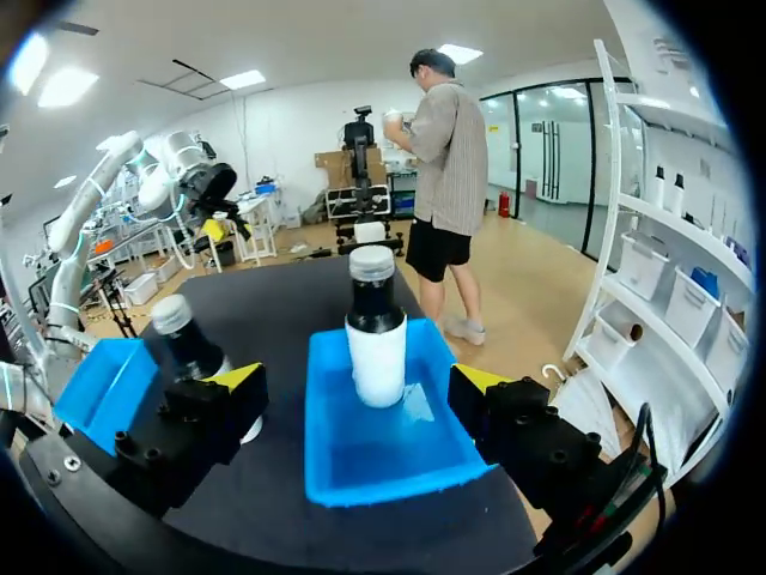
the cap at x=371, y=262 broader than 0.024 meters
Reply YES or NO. YES
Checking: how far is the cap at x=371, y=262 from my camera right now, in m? 0.22 meters
